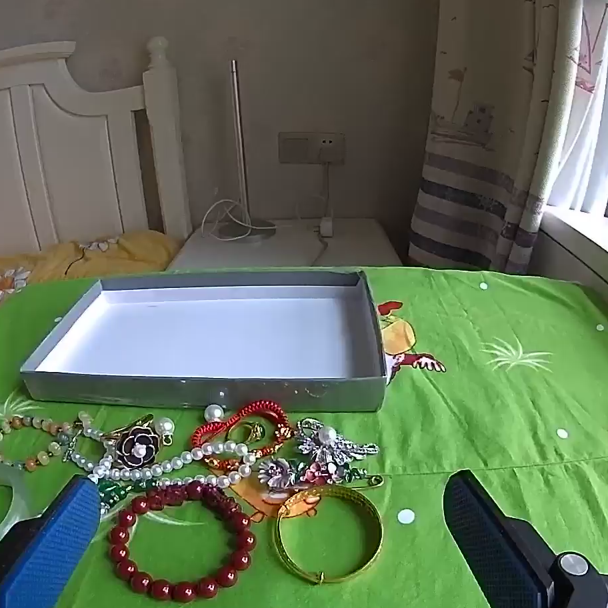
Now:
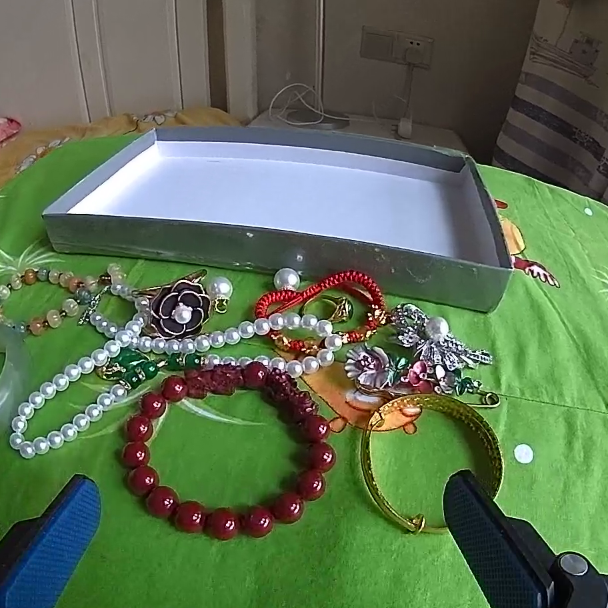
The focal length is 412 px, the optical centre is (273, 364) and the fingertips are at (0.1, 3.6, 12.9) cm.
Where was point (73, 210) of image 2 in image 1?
[45, 366]
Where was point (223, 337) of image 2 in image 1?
[170, 464]
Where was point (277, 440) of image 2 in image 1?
[215, 532]
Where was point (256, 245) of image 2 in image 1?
[189, 389]
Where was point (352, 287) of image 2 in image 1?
[263, 411]
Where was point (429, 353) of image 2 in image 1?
[322, 455]
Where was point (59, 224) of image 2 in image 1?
[35, 379]
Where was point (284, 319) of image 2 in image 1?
[212, 447]
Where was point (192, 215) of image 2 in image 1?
[138, 369]
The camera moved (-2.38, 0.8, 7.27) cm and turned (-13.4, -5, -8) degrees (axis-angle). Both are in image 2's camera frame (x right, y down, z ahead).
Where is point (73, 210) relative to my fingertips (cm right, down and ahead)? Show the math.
In image 1: (45, 366)
Lens distortion: too large to triangulate
Depth by eye ~ 26.5 cm
Right of the camera ~ -14.9 cm
Down from the camera ~ -11.5 cm
From the fingertips = (right, down, depth) - fingertips = (-14.9, -11.5, 26.5) - (0.1, 3.6, 12.9) = (-15.0, -15.1, 13.6) cm
Would the fingertips close on that exact spot? no
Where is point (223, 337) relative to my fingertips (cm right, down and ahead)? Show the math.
In image 1: (170, 464)
Lens distortion: too large to triangulate
Depth by eye ~ 19.2 cm
Right of the camera = (x - centre x) * depth / focal length = (223 - 273) * 19.2 / 412 = -2.3 cm
Down from the camera = (y - centre y) * depth / focal length = (337 - 364) * 19.2 / 412 = -1.3 cm
From the fingertips = (right, down, depth) - fingertips = (-2.3, -1.3, 19.2) - (0.1, 3.6, 12.9) = (-2.4, -4.9, 6.3) cm
Would the fingertips close on that exact spot? no
